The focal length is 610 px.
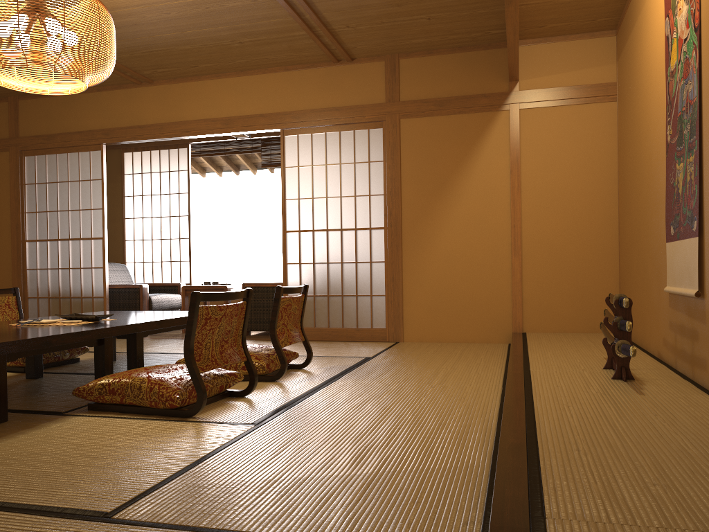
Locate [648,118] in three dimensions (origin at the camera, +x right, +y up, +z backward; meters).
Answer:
(1.78, 0.97, -3.72)

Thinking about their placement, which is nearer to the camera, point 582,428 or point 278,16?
point 582,428

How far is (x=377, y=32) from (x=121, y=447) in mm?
3804

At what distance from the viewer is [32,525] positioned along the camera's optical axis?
60.1 inches

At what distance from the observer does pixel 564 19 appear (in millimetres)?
4649

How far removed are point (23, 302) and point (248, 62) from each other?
3.43 meters

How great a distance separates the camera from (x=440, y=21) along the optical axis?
15.2 feet

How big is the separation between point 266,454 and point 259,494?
1.26 feet

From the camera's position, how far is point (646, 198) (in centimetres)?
382

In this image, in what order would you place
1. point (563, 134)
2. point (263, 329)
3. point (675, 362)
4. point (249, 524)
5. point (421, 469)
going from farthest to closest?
point (263, 329) → point (563, 134) → point (675, 362) → point (421, 469) → point (249, 524)

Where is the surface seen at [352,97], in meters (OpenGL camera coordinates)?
(-0.02, 1.60, -5.44)

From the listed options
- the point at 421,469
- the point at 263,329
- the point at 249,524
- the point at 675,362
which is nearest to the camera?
the point at 249,524

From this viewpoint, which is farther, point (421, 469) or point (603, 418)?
point (603, 418)

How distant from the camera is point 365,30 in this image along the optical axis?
15.7 feet

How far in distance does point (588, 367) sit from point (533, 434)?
4.83 feet

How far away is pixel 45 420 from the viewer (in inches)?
105

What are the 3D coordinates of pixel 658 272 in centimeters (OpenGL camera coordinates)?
(174, 3, -350)

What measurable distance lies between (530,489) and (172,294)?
6.07 m

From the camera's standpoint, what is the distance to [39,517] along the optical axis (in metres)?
1.58

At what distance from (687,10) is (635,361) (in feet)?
5.93

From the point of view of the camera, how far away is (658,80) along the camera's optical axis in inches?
135

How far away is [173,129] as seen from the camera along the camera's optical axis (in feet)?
19.3

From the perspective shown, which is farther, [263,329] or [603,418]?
[263,329]
